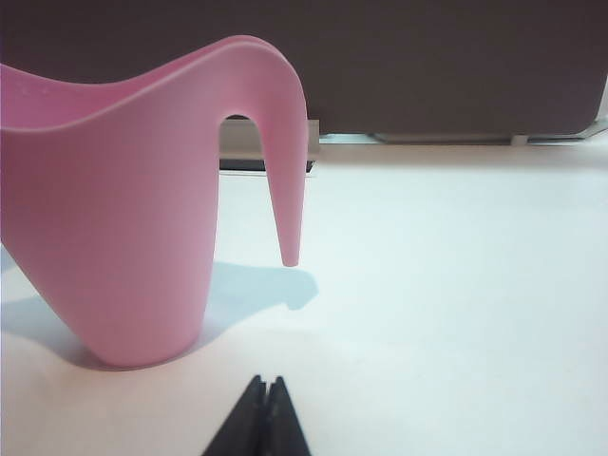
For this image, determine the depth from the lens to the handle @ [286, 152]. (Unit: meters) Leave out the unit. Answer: 0.269
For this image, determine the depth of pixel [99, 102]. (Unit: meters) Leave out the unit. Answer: 0.279
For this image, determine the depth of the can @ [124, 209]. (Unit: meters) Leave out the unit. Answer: 0.235
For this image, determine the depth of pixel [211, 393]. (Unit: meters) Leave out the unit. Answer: 0.294
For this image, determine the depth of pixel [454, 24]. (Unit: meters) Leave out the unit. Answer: 0.624
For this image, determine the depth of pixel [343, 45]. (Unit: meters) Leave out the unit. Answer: 0.662
